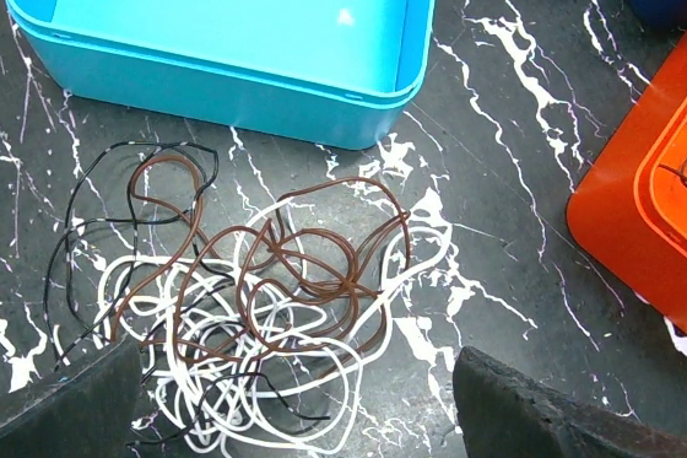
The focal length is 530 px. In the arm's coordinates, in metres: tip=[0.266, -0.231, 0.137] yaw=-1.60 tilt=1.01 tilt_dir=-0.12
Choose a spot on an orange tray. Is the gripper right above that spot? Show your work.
Orange tray: pixel (669, 240)
Spot straight below the gripper: (261, 354)
Error right in the picture ≈ 0.188 m
Error up in the picture ≈ 0.053 m
Picture right, in the arm's axes = (cos(yaw), sin(yaw)) = (cos(-1.60), sin(-1.60)) = (-0.029, -1.000)
Picture up, in the arm's axes = (-sin(yaw), cos(yaw)) = (1.000, -0.029)
Move = error right × picture right + error up × picture up = 0.188 × (-0.029, -1.000) + 0.053 × (1.000, -0.029) = (0.048, -0.190) m
Target = tip + move = (0.266, -0.231) + (0.048, -0.190) = (0.314, -0.421) m
Length of the move = √(0.048² + (-0.190)²) = 0.196 m
Lined up (within 0.02 m)? 0.196 ≥ 0.02, so no
